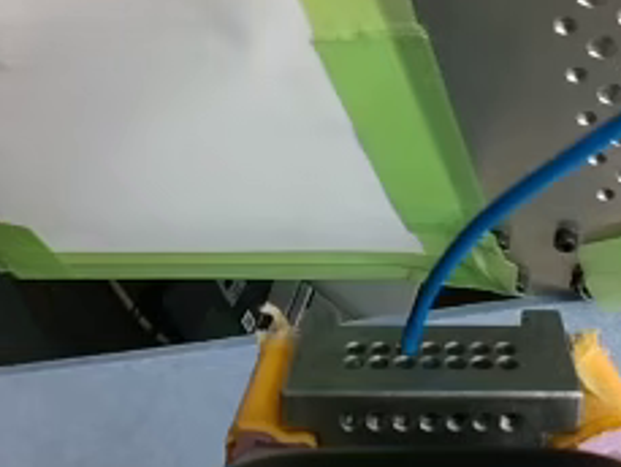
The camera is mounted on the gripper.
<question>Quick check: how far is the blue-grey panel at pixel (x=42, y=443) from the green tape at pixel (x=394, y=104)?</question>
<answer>About 333 mm</answer>
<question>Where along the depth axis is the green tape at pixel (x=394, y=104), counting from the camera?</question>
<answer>About 310 mm</answer>
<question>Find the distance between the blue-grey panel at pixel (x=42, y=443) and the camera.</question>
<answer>About 517 mm</answer>
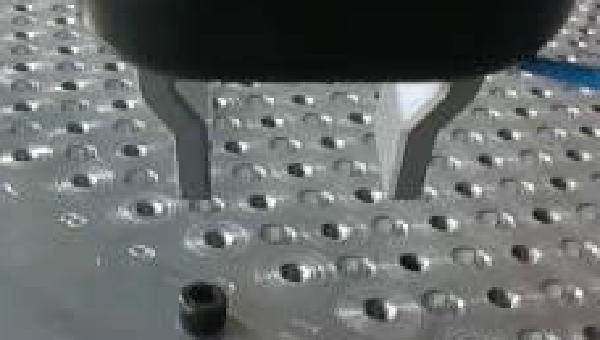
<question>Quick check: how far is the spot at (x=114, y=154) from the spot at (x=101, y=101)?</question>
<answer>About 32 mm</answer>
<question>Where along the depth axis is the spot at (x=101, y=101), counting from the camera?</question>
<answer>About 234 mm</answer>
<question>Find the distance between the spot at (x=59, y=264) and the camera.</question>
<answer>About 166 mm</answer>
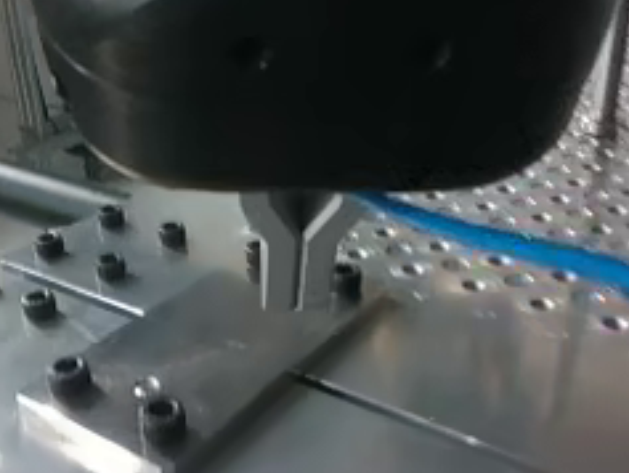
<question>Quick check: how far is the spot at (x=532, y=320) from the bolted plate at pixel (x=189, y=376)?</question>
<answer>About 98 mm</answer>
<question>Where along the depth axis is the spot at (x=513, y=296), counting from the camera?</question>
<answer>About 244 mm</answer>
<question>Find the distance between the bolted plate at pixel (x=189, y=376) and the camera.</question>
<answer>About 196 mm</answer>
